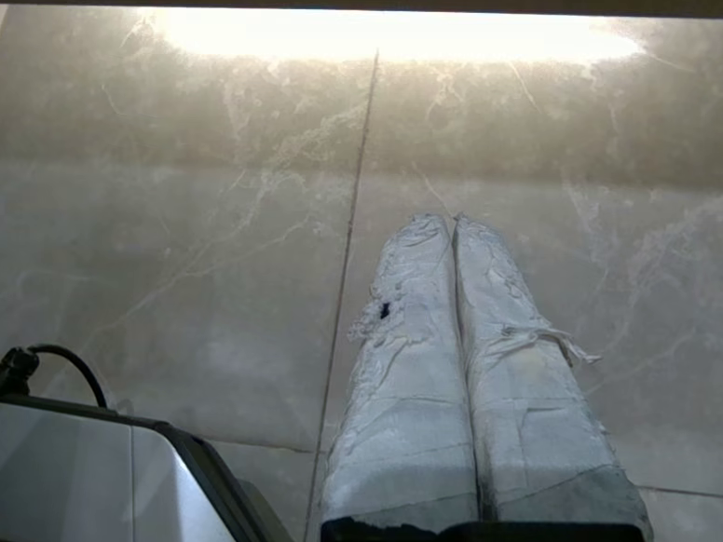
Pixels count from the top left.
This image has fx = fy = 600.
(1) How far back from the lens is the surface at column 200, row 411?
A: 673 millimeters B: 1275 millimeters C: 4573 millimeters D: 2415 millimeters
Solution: A: 673 millimeters
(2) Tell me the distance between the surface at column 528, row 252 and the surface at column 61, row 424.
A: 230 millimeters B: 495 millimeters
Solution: B: 495 millimeters
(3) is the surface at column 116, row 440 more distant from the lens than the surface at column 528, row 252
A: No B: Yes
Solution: A: No
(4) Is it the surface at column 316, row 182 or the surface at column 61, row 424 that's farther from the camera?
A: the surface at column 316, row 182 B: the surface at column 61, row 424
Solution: A: the surface at column 316, row 182
